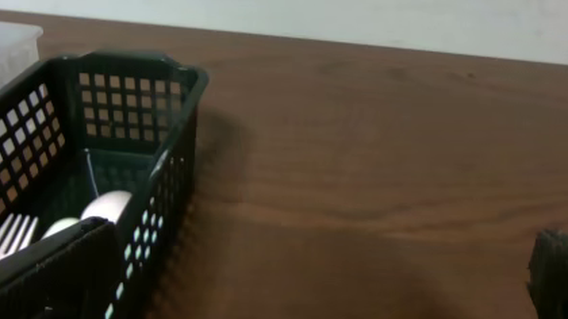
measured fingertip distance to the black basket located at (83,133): 330 millimetres
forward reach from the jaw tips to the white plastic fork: 154 millimetres
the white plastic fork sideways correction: left by 198 millimetres
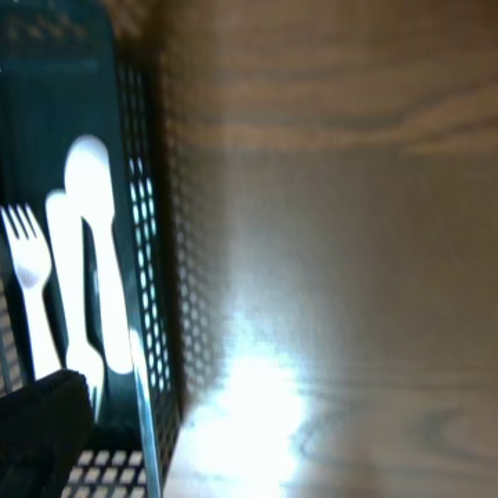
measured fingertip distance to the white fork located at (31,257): 267 millimetres
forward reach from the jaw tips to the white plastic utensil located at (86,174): 201 millimetres
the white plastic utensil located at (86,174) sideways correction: left by 133 millimetres
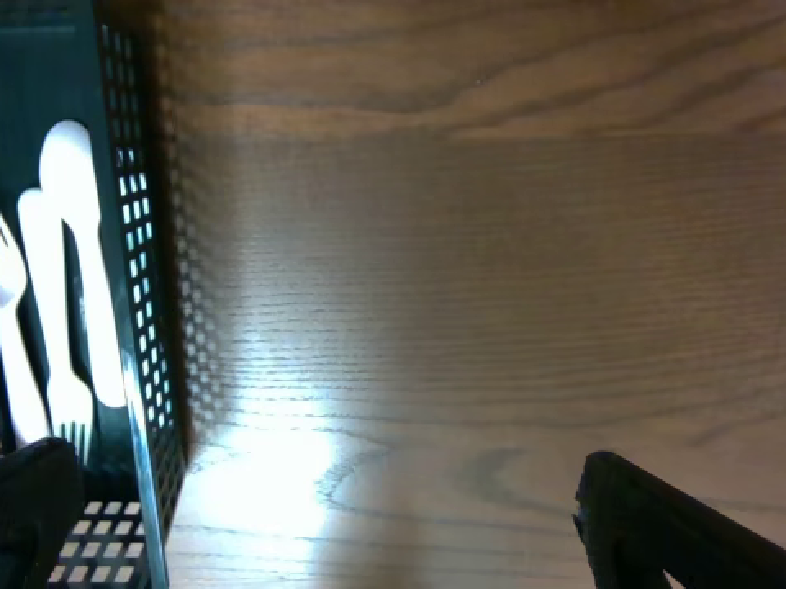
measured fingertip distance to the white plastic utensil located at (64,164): 243 millimetres
